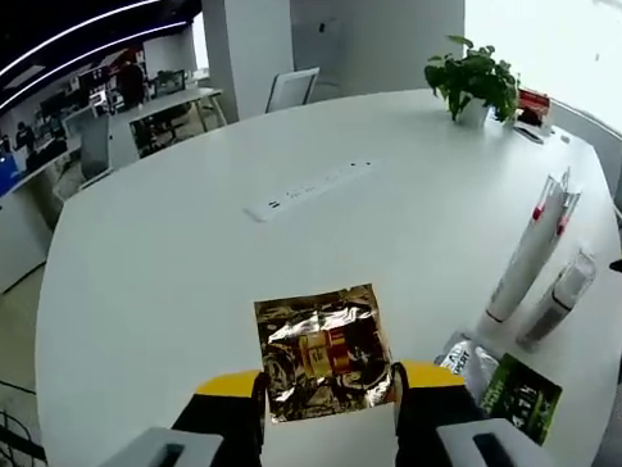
### Of the point at 193,130 and the point at 359,308, which has the smaller depth? Return JSON.
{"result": "point at 359,308"}

### the depth at the point at 308,395 (mm)? Return JSON.
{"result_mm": 105}

### What's the camera depth reading for the point at 507,161 (mm)? Return JSON.
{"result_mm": 585}

### What's the camera's distance to the point at 257,205 (mm)? Return JSON.
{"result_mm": 458}

